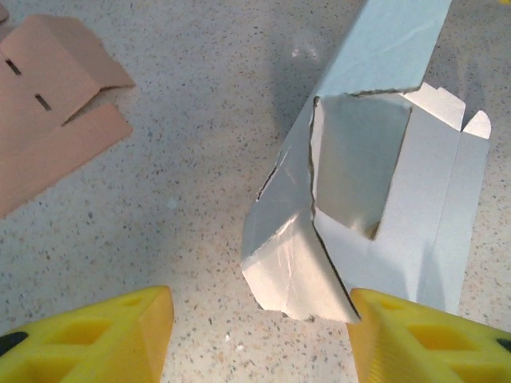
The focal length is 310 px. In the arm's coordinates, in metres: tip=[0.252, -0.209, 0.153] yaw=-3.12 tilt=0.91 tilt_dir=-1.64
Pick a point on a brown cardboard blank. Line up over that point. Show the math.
Brown cardboard blank: at (52, 155)
Going straight down, the gripper lands at: (240, 322)
Gap right in the picture ≈ -0.158 m
Gap up in the picture ≈ 0.124 m
Picture right, in the arm's axes = (cos(yaw), sin(yaw)) = (cos(-3.12), sin(-3.12)) = (-1.000, -0.022)
Picture up, in the arm's axes = (-sin(yaw), cos(yaw)) = (0.022, -1.000)
Move = gap right * picture right + gap up * picture up = -0.158 * (-1.000, -0.022) + 0.124 * (0.022, -1.000) = (0.161, -0.121) m
Target = tip + move = (0.252, -0.209) + (0.161, -0.121) = (0.413, -0.330) m
Length of the move = sqrt(0.161^2 + (-0.121)^2) = 0.201 m
Lined up before moving (within 0.02 m)? 0.201 >= 0.02, so no
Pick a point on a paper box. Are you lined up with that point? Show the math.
Paper box: at (402, 207)
Going straight down, the gripper lands at: (240, 322)
Gap right in the picture ≈ 0.133 m
Gap up in the picture ≈ 0.090 m
Picture right, in the arm's axes = (cos(yaw), sin(yaw)) = (cos(-3.12), sin(-3.12)) = (-1.000, -0.022)
Picture up, in the arm's axes = (-sin(yaw), cos(yaw)) = (0.022, -1.000)
Move = gap right * picture right + gap up * picture up = 0.133 * (-1.000, -0.022) + 0.090 * (0.022, -1.000) = (-0.131, -0.093) m
Target = tip + move = (0.252, -0.209) + (-0.131, -0.093) = (0.121, -0.302) m
Length of the move = sqrt((-0.131)^2 + (-0.093)^2) = 0.161 m
Lined up (within 0.02 m)? 0.161 >= 0.02, so no
